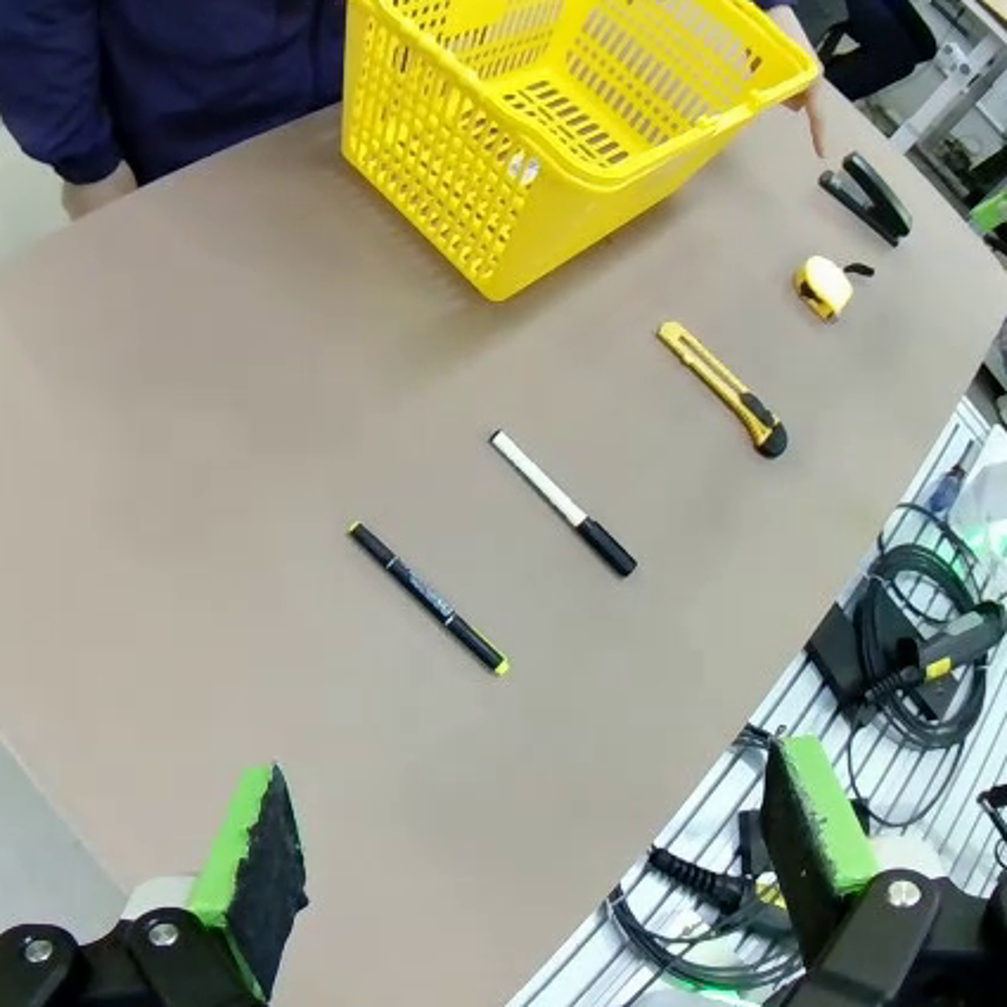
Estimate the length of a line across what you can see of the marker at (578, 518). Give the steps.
True size ≈ 13.7 cm
Edges: (494, 434), (631, 571)
Size in pixels = sqrt((631 - 494)^2 + (571 - 434)^2) = 194 px
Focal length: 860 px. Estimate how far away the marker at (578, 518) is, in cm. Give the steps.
Distance = focal length * true size / size in pixels = 860 * 13.7 / 194 = 60.7 cm
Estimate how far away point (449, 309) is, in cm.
63.9
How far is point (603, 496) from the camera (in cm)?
61.9
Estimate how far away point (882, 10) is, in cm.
205.3
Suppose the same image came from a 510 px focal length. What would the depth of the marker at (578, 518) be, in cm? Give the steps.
Distance = focal length * true size / size in pixels = 510 * 13.7 / 194 = 36.0 cm
